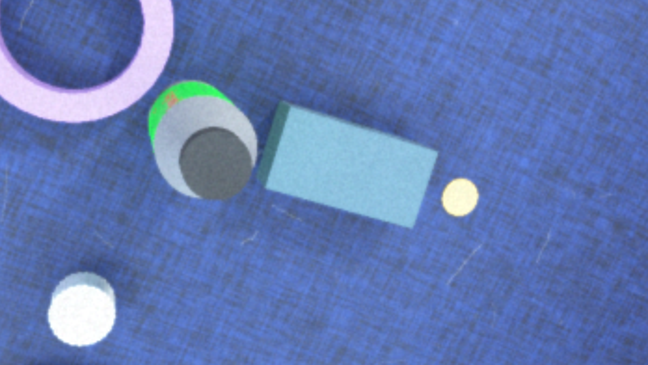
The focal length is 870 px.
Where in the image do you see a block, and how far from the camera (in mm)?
(345, 164), 498 mm

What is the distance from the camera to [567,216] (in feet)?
1.888

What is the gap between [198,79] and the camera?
1.651 feet

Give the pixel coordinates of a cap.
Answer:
[82,308]

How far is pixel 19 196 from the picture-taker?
0.494 m

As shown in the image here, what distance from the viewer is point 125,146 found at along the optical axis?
0.502m

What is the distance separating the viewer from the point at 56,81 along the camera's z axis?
486 mm

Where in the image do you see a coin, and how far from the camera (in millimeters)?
(459, 196), 553 millimeters

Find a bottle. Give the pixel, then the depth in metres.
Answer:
[202,140], 0.366 metres

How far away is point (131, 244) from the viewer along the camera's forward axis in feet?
1.685

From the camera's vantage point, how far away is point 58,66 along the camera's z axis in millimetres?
485

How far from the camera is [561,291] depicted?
58.6 cm
